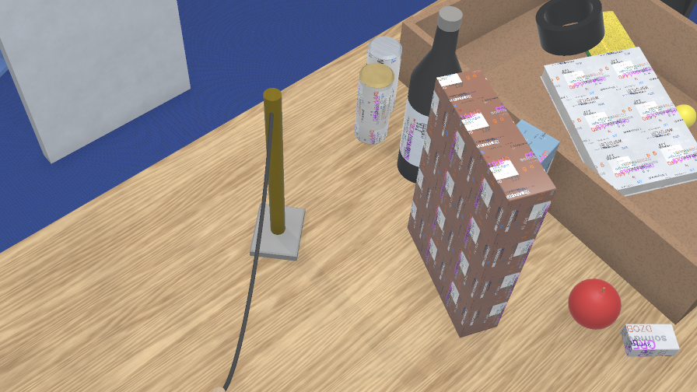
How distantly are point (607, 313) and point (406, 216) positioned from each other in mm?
315

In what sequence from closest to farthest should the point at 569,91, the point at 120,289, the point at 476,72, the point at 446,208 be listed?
1. the point at 476,72
2. the point at 446,208
3. the point at 120,289
4. the point at 569,91

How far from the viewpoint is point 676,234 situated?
45.03 inches

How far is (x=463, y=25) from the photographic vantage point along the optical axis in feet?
4.359

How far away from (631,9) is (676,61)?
119mm

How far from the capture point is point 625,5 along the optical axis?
52.84 inches

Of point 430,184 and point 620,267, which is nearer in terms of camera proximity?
point 430,184

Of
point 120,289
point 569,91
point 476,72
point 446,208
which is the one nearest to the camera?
point 476,72

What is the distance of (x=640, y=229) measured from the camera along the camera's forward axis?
1.018 meters

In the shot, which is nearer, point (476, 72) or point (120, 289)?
point (476, 72)

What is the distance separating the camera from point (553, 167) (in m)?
1.101

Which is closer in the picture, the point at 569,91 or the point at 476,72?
the point at 476,72

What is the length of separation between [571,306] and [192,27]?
2.005 meters

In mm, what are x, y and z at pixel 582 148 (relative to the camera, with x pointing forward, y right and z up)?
(1139, 349, 70)

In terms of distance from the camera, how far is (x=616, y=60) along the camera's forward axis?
1213mm

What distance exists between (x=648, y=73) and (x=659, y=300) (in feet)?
1.212

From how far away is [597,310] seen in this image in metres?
0.998

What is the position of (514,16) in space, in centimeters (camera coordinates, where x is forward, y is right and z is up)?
(142.6, 31.1, 33.5)

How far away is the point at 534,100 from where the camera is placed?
51.22 inches

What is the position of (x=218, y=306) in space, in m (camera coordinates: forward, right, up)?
(1.034, -0.177, -0.150)

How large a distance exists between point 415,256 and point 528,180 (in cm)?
33.2

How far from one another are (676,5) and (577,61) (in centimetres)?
153.6

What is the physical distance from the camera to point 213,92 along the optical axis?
2494 mm
